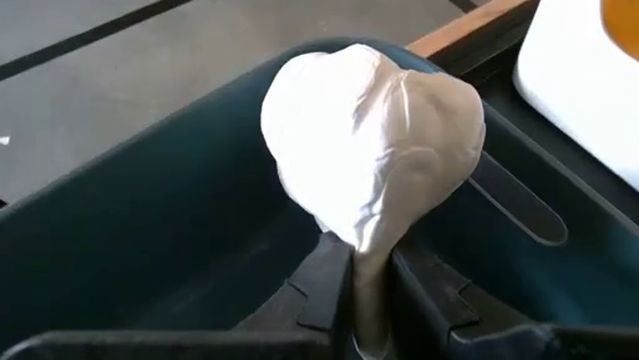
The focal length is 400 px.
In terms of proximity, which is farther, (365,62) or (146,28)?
(146,28)

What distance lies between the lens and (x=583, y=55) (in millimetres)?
171

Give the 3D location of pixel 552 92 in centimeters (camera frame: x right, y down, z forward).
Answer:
(11.6, -4.3, 19.7)

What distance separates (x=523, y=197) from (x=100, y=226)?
13.0 cm

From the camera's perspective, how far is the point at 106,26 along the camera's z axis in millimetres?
1479

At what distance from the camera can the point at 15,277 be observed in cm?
11.8

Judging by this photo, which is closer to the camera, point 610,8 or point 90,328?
point 90,328

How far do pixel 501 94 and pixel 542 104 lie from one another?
0.071 ft

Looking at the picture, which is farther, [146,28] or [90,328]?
[146,28]

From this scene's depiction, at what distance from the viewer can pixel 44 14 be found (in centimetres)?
150.1

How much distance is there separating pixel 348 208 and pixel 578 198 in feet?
0.211

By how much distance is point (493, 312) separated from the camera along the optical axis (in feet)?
0.207

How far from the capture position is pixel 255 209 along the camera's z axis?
0.547ft

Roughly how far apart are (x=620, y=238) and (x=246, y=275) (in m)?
0.130

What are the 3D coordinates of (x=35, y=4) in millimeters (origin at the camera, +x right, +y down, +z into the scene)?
(-1059, -656, 1526)

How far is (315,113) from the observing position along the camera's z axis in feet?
0.328

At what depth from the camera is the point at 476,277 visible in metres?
0.152

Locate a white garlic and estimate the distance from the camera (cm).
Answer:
(374, 141), 9.0 cm
